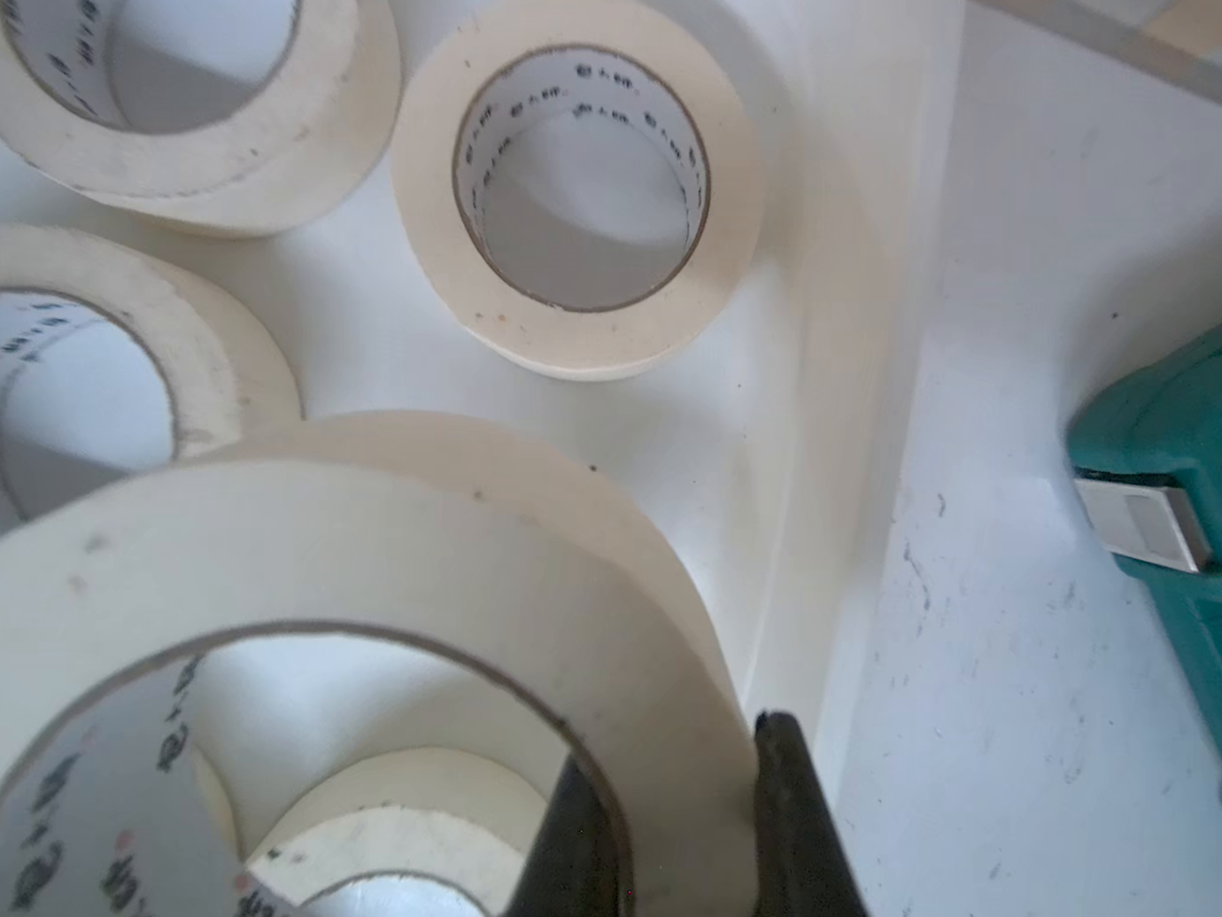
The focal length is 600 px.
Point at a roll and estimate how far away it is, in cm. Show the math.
Position in the image: (564, 50)
Endpoints: (434, 287), (724, 73)
Apparent size = sqrt((724 - 434)**2 + (287 - 73)**2) = 360 px
Actual size ~ 11.8 cm
Depth = focal length * actual size / apparent size = 600 * 11.8 / 360 = 19.7 cm
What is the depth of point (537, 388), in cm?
22.7
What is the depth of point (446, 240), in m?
0.189
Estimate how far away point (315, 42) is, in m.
0.184
